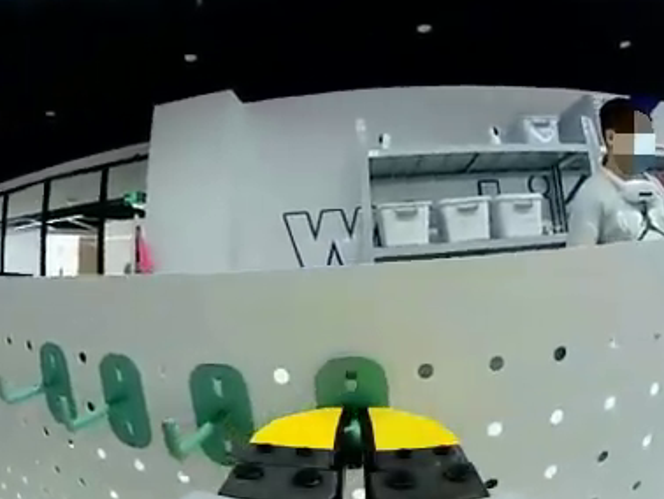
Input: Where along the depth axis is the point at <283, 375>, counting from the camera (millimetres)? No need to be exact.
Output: 129 millimetres
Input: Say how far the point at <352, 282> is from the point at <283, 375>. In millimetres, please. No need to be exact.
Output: 42 millimetres
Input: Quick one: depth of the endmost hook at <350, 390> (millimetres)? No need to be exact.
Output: 123 millimetres
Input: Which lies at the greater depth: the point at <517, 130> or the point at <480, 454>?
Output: the point at <517, 130>
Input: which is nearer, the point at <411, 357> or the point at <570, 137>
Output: the point at <411, 357>
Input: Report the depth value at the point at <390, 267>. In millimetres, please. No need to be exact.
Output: 127 millimetres
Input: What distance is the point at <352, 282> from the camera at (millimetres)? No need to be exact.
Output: 128 millimetres
